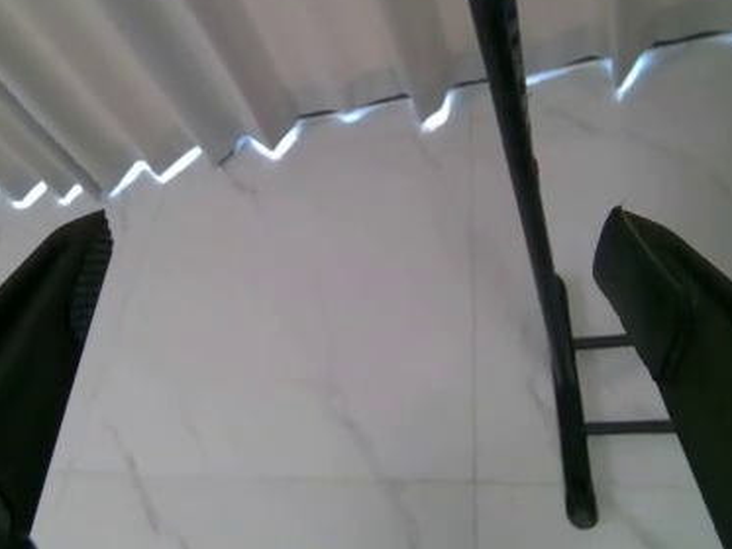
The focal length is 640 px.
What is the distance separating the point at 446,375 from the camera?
1130 mm

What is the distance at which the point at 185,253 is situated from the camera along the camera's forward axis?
1487 mm

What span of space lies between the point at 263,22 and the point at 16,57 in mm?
586

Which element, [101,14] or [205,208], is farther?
[205,208]

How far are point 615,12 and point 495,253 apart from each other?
0.513 m

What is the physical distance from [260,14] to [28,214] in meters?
0.941

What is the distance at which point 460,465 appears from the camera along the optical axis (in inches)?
40.83

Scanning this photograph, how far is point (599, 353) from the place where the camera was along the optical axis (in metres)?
1.070

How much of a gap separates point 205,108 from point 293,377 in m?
0.717

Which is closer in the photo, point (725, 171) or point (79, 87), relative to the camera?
point (725, 171)

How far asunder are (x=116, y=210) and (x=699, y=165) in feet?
4.372

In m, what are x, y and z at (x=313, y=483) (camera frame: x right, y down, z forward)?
(-0.092, 0.351, 1.085)

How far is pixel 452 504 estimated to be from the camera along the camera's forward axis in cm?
100.5

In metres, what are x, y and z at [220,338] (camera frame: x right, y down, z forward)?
(-0.304, 0.133, 1.314)

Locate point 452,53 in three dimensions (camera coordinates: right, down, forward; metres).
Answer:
(0.190, -0.494, 1.428)

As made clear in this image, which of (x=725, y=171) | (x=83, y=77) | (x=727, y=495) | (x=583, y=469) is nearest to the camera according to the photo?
(x=727, y=495)

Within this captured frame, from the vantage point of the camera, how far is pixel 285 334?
127.6cm

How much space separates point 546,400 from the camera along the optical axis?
1055 mm

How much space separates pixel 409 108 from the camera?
1523 millimetres

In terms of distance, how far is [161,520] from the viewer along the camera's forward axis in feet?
3.654

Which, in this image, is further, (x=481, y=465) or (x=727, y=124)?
(x=727, y=124)

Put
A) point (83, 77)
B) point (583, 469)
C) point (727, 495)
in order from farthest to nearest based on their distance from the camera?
point (83, 77), point (583, 469), point (727, 495)

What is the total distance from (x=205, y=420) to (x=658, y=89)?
1122mm
